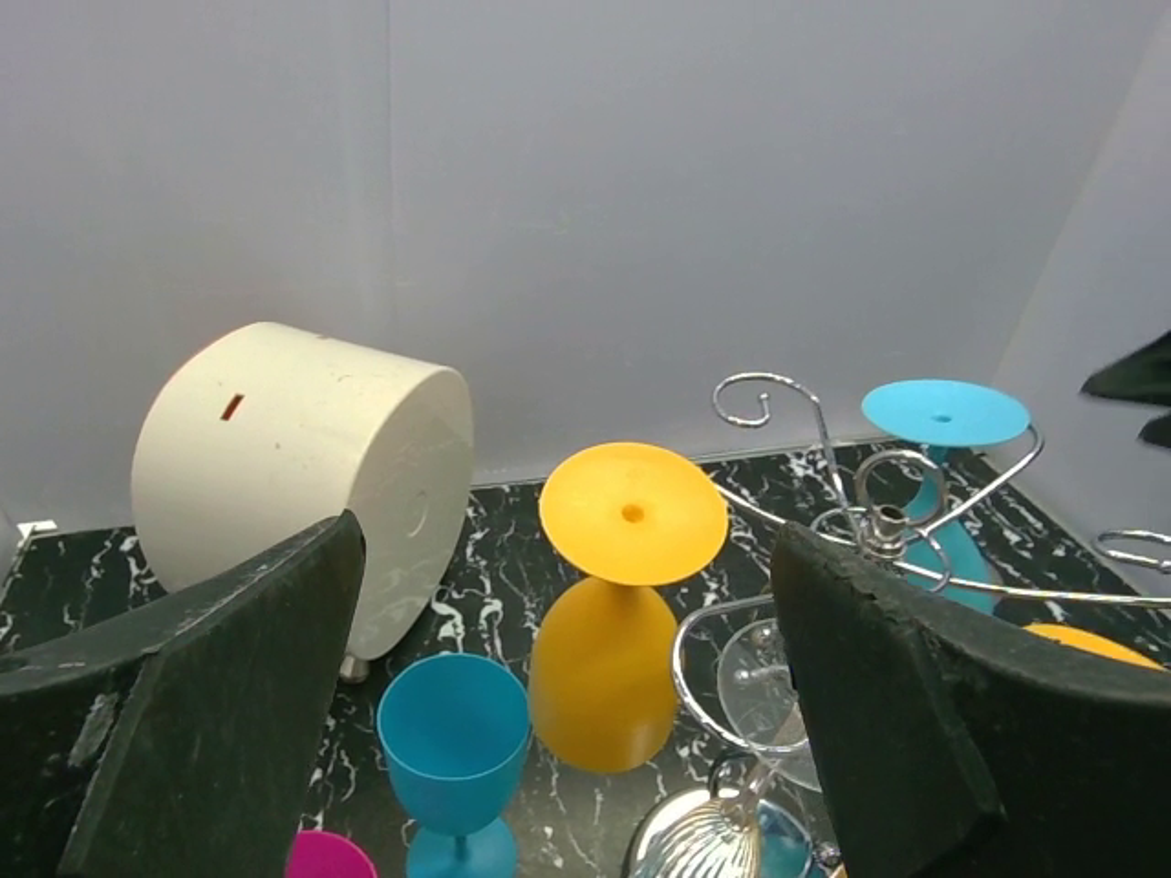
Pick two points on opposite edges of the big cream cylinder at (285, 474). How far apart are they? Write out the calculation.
Real span ≈ 27.5 cm
Opposite edges: (144, 427), (458, 531)
Apparent span = sqrt((458 - 144)^2 + (531 - 427)^2) = 331 px
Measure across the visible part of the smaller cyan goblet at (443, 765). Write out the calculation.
Real span ≈ 7.1 cm
Opposite edges: (388, 765), (522, 765)
Apparent span = 522 - 388 = 134 px
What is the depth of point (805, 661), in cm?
12.5
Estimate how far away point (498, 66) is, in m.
0.617
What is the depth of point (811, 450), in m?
0.915
